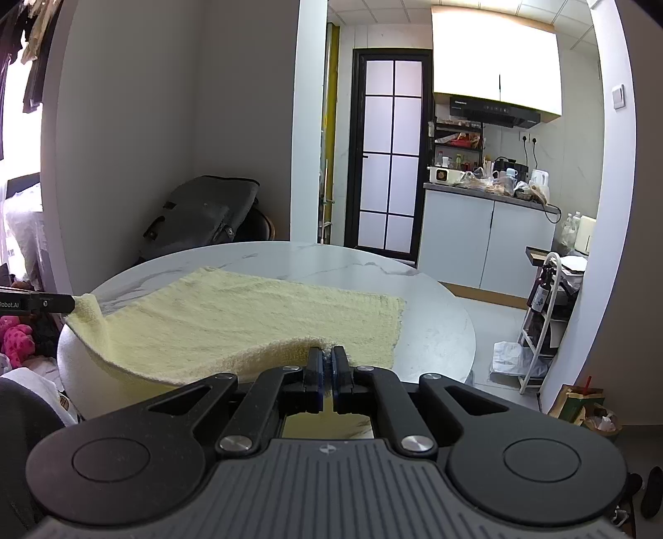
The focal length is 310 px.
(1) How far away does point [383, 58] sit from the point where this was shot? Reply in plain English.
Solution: Looks like 84 inches.
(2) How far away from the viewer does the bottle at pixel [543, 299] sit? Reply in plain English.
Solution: Approximately 42 inches.
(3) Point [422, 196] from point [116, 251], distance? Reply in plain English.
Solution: Roughly 90 inches in a straight line.
